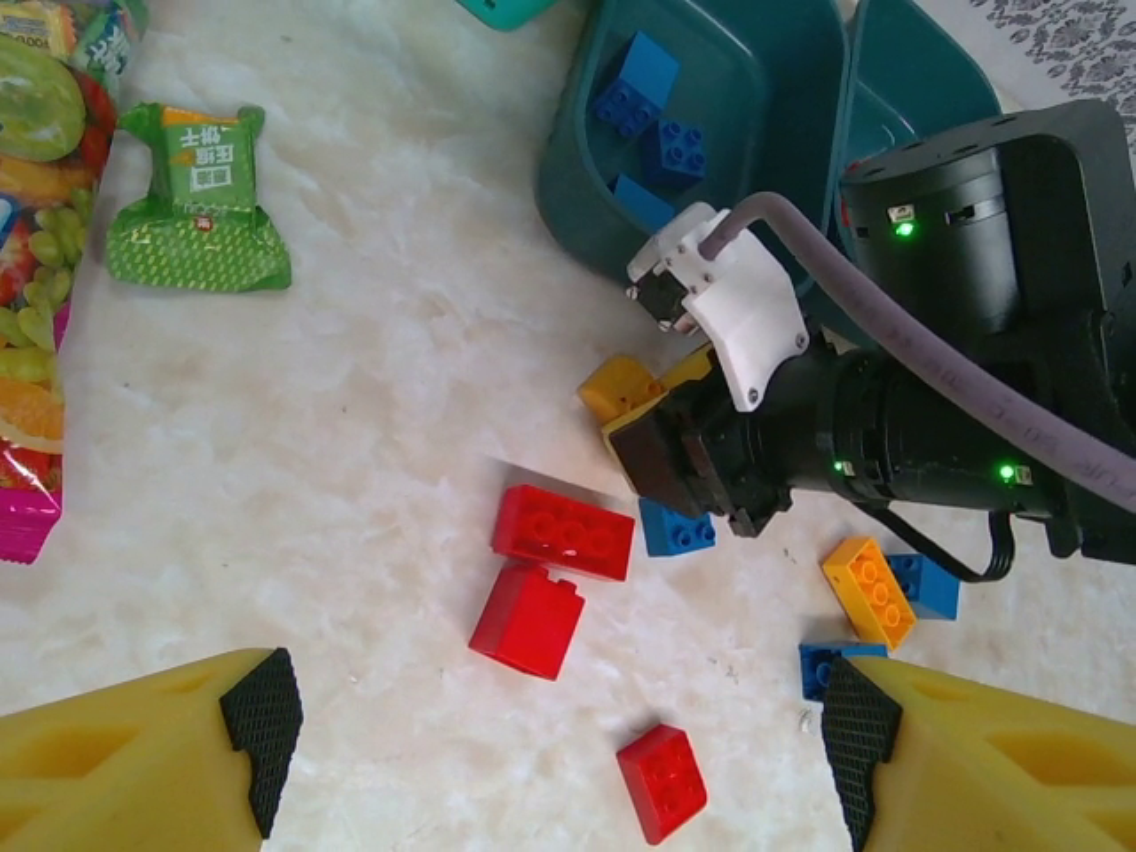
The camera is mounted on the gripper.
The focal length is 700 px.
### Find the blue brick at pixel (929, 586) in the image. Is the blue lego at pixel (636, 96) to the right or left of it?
left

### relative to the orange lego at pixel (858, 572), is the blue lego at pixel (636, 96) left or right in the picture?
left

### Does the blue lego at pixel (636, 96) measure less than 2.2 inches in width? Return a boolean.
true

